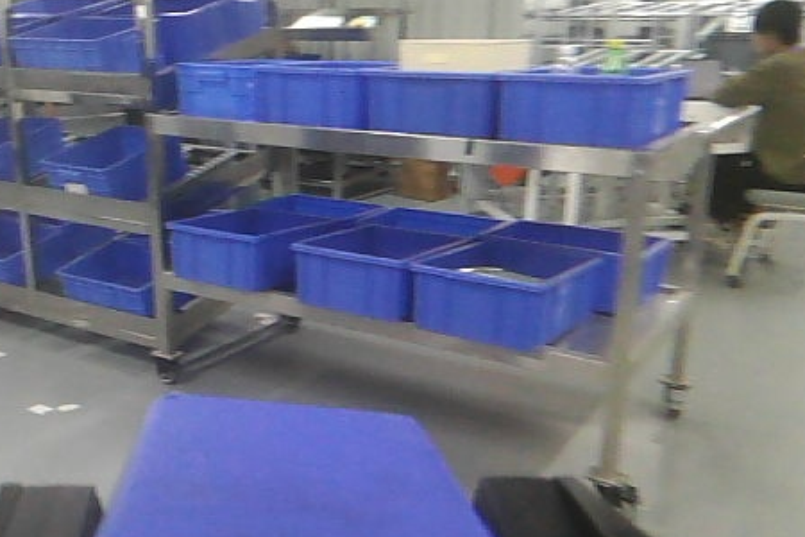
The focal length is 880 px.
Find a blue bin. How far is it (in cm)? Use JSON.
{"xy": [521, 310], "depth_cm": 198.9}
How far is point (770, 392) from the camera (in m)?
2.657
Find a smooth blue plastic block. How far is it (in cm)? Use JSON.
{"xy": [353, 271], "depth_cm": 223.0}
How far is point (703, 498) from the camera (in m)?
2.102
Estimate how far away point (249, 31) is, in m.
3.095
